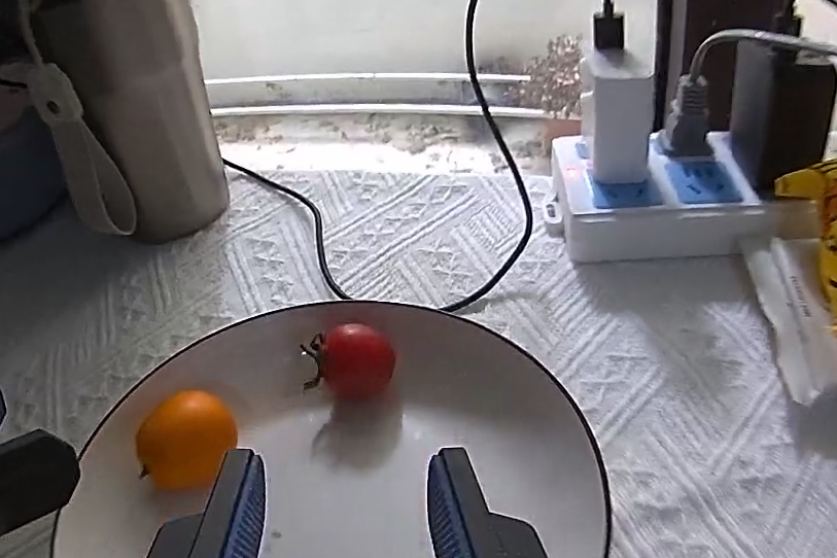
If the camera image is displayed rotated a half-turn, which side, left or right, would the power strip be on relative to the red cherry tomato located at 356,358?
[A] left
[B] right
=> A
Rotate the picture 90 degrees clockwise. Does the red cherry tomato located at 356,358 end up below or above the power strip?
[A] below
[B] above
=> B
